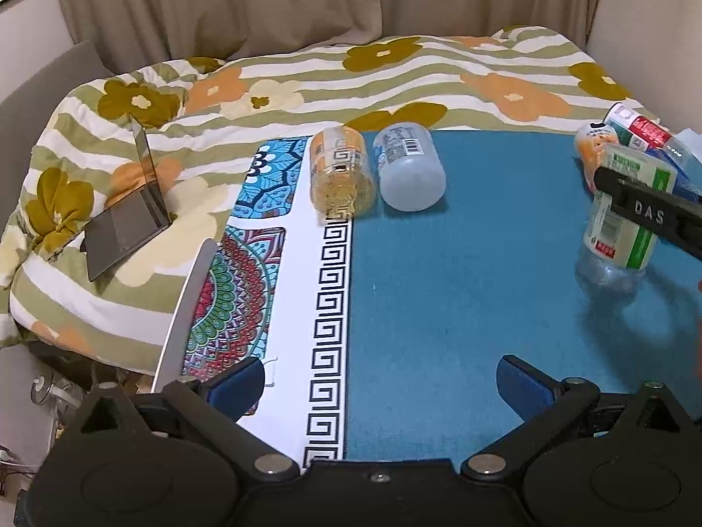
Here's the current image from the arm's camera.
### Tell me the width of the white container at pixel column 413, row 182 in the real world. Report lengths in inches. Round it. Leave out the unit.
2

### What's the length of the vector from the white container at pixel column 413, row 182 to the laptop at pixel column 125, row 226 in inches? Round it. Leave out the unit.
26

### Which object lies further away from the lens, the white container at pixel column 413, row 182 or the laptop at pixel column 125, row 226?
laptop

